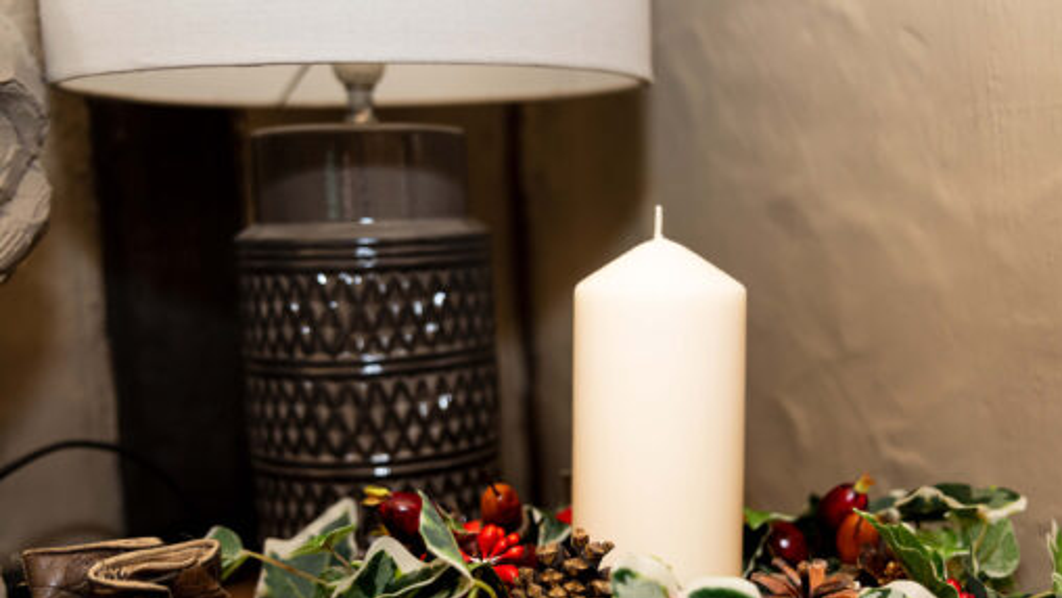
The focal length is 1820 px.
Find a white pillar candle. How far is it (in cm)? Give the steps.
Pixel: (661, 408)
Opposite edges: (657, 216), (682, 580)
Size in pixels = √((682 − 657)² + (580 − 216)²) = 365 px
Physical size ≈ 14.7 cm
Distance = focal length × physical size / size in pixels = 1820 × 14.7 / 365 = 73.3 cm
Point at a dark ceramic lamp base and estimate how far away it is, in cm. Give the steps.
Pixel: (366, 318)
Opposite edges: (358, 126), (371, 481)
Size in pixels = √((371 − 358)² + (481 − 126)²) = 355 px
Physical size ≈ 17.9 cm
Distance = focal length × physical size / size in pixels = 1820 × 17.9 / 355 = 91.8 cm
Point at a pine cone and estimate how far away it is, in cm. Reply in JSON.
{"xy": [563, 588], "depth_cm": 72.0}
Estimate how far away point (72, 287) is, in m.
1.021
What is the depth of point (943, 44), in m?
0.860
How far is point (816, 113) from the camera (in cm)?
93.6
